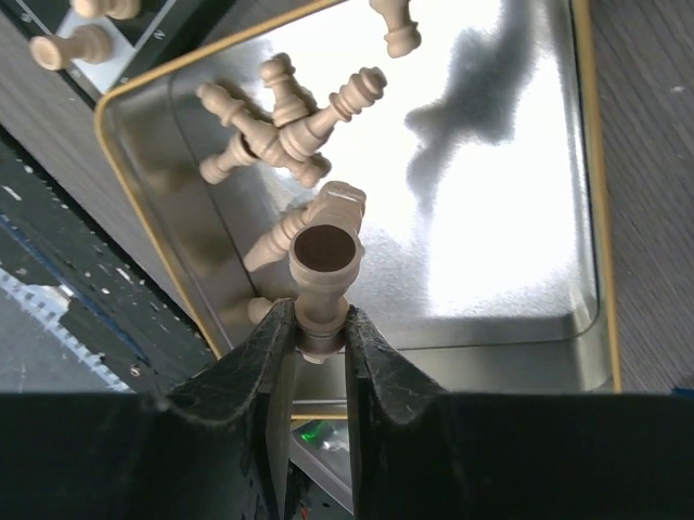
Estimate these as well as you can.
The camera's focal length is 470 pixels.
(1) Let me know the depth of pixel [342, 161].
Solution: 22.6 centimetres.
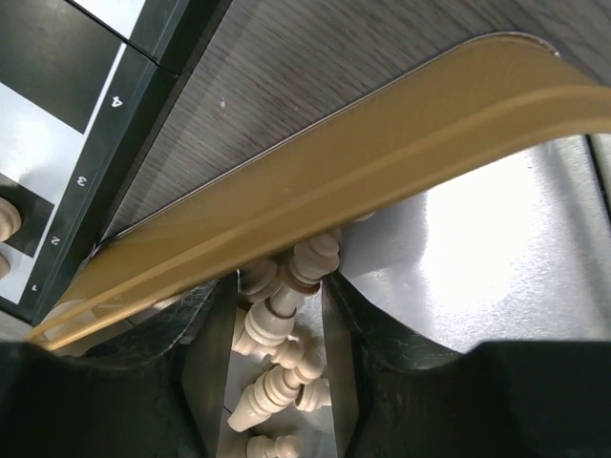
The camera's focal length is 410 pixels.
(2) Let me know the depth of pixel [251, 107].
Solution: 12.4 centimetres.
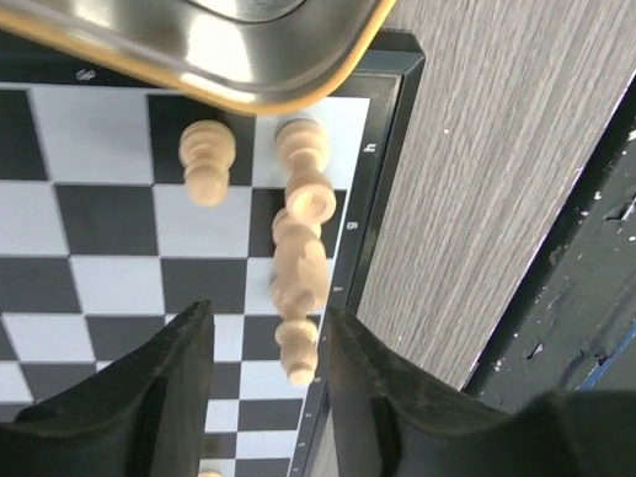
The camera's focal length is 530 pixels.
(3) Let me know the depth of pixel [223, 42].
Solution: 14.0 centimetres.
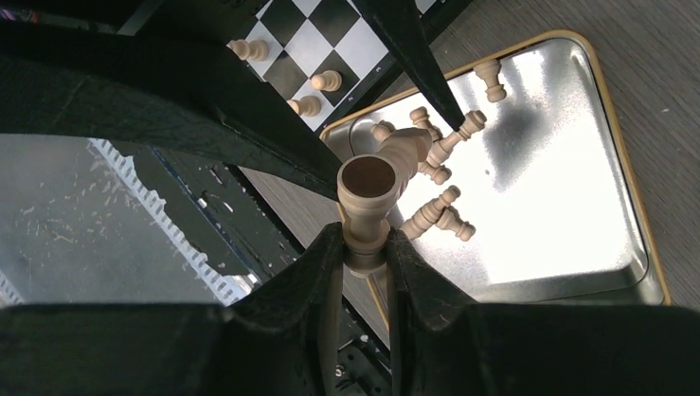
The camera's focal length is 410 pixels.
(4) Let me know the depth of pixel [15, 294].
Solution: 65.3 centimetres.
